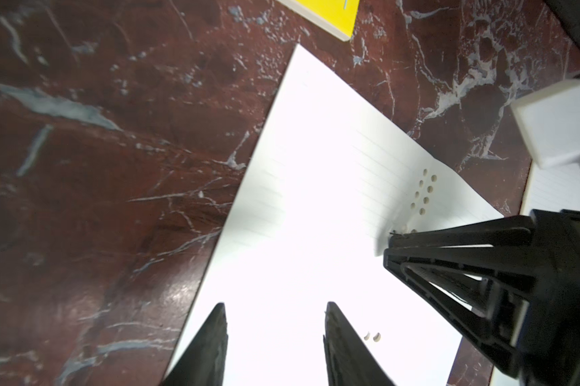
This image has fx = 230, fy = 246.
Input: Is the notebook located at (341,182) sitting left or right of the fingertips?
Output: right
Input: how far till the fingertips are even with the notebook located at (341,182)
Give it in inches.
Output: 3.0 in
